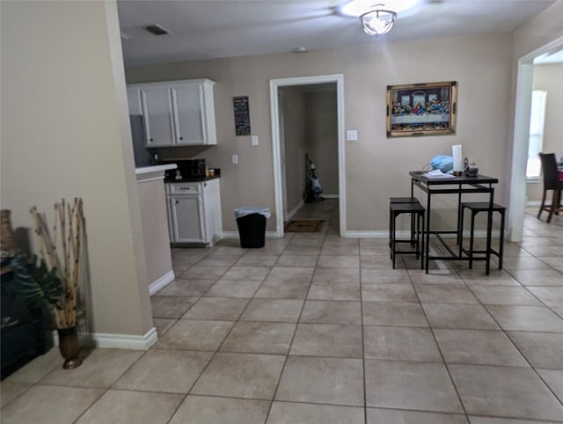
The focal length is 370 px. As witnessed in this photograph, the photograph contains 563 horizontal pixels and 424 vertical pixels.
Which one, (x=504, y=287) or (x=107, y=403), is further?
(x=504, y=287)

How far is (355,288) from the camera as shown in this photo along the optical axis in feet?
9.93

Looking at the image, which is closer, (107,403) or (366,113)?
(107,403)

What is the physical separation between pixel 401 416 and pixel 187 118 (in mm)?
3974

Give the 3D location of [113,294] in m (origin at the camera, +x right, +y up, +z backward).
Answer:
(-1.00, -0.49, -2.23)

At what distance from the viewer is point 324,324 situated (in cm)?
246

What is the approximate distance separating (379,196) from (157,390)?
345cm

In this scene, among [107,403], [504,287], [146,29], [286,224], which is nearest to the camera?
[107,403]

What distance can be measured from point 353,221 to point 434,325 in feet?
7.87

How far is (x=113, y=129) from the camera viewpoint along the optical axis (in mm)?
2031

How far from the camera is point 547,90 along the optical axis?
5879 mm

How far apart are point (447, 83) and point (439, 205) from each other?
1.40 meters

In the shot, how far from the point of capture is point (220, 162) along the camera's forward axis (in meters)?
4.87

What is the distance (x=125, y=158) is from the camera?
2066 millimetres

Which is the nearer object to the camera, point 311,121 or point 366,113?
point 366,113

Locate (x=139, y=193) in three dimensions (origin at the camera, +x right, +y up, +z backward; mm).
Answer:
(-1108, 141, -2902)

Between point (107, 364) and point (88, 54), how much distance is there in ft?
5.55

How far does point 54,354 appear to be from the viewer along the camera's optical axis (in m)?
2.21

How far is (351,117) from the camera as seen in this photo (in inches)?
175

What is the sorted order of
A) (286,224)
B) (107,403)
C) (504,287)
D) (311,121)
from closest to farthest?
(107,403)
(504,287)
(286,224)
(311,121)

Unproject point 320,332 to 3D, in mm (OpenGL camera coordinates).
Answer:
(246, -761, -2340)

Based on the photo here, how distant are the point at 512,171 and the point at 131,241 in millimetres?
3948

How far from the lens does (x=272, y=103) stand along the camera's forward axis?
4.59 meters
